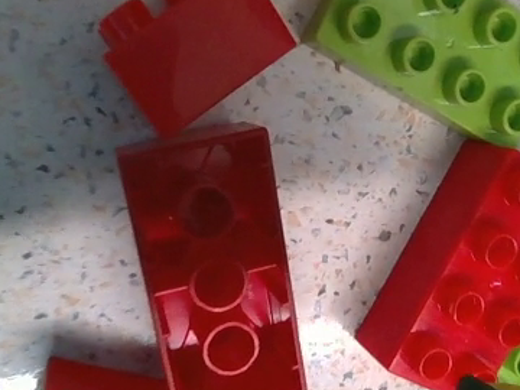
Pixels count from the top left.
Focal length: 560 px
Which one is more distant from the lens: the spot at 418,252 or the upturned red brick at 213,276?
The spot at 418,252.
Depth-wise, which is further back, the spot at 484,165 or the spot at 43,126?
The spot at 484,165.
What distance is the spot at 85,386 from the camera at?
130 millimeters.
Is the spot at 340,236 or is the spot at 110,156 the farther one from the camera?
The spot at 340,236.
